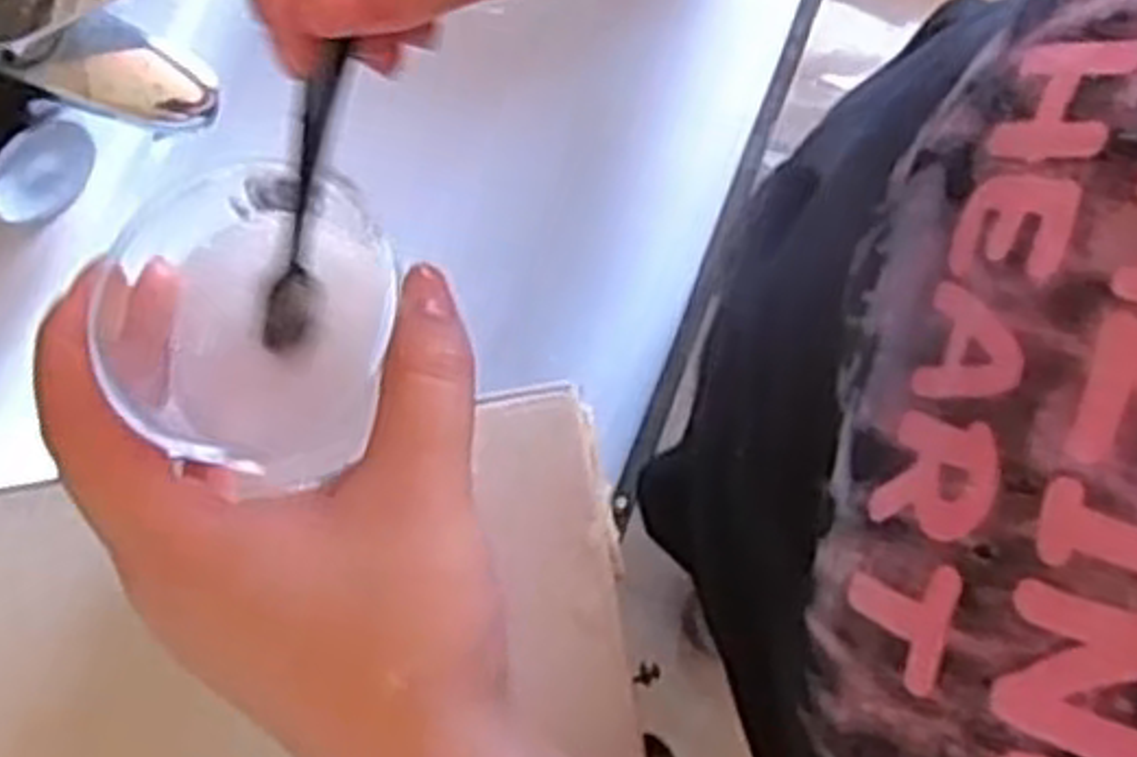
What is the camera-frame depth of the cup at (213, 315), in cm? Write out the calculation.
Edge pixels: (256, 159), (258, 492)
Real size across the view ≈ 8.2 cm
Apparent size = sqrt((258 - 256)^2 + (492 - 159)^2) = 333 px
Focal length ≈ 1360 px
Depth = focal length * real size / apparent size = 1360 * 8.2 / 333 = 33.5 cm
